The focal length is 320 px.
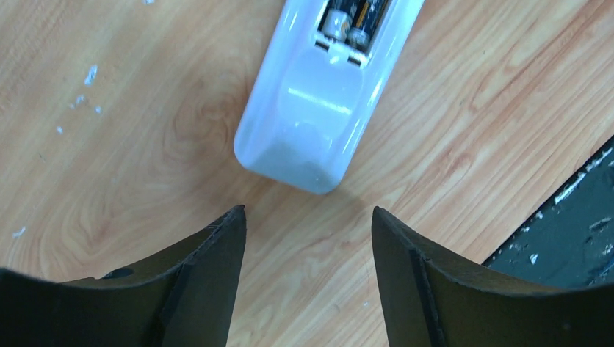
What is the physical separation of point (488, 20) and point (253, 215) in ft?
0.464

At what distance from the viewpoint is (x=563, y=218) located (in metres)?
0.177

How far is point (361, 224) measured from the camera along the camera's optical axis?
163mm

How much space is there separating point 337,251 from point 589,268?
15.9 centimetres

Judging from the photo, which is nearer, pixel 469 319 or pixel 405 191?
pixel 469 319

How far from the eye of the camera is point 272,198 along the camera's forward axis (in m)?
0.153

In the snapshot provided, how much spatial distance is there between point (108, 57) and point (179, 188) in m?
0.061

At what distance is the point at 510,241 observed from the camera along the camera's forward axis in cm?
17.9

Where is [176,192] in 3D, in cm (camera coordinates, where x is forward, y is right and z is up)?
(14.7, -6.0, -0.9)

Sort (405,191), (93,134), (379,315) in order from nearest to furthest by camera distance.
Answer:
(93,134), (405,191), (379,315)

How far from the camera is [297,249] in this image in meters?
0.163

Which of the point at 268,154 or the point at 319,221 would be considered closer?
the point at 268,154

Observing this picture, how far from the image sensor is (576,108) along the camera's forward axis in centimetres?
16.1

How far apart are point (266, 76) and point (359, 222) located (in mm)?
85

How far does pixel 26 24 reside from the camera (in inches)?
4.77

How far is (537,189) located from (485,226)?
3.5cm

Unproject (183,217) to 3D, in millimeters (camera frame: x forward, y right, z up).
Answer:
(150, -58, -21)

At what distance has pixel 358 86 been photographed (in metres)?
0.126

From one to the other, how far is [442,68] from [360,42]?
0.158 ft

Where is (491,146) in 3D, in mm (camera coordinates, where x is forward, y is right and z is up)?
(160, 95, 14)

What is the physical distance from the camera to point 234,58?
13.3 cm

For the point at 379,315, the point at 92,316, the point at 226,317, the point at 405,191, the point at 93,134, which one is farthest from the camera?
the point at 379,315

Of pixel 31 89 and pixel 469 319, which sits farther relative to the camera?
pixel 31 89
